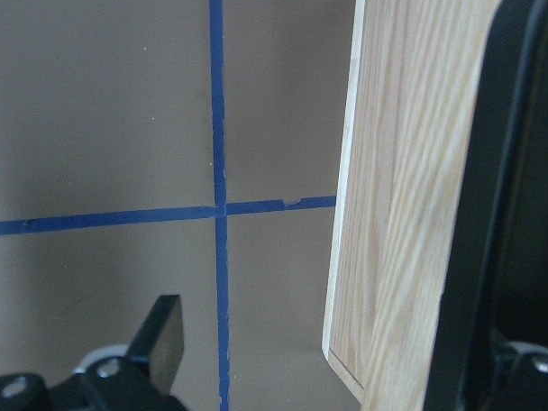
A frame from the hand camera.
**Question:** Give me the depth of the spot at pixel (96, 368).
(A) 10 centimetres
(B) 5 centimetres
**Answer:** A

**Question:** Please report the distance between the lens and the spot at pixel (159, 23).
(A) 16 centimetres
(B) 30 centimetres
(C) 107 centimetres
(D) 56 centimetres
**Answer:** B

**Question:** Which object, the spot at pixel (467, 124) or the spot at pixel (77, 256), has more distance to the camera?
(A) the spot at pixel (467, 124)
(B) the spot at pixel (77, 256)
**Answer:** B

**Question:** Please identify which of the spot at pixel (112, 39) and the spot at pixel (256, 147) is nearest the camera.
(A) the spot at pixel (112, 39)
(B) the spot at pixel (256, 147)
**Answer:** A

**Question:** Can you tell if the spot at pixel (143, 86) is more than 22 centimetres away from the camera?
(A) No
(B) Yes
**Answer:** B

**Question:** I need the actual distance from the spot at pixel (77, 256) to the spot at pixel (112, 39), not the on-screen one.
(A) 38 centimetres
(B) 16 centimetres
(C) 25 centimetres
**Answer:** B

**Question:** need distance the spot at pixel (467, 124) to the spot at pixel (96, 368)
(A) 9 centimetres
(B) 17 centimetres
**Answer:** B

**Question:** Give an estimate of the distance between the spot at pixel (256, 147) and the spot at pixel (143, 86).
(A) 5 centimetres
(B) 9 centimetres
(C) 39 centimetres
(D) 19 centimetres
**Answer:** B

